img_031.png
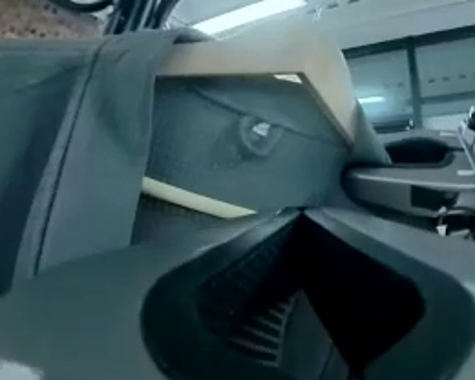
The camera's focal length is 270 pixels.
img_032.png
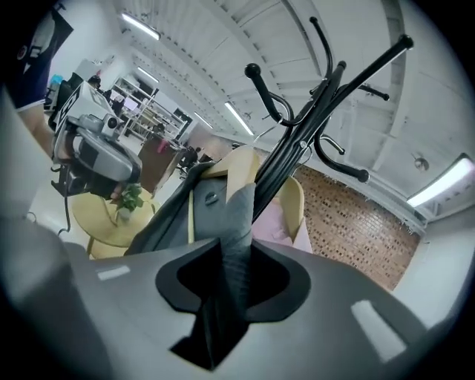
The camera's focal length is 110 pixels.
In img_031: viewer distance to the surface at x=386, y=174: 19.2 cm
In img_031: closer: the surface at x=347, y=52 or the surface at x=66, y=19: The surface at x=66, y=19
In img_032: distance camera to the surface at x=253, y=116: 290.4 cm
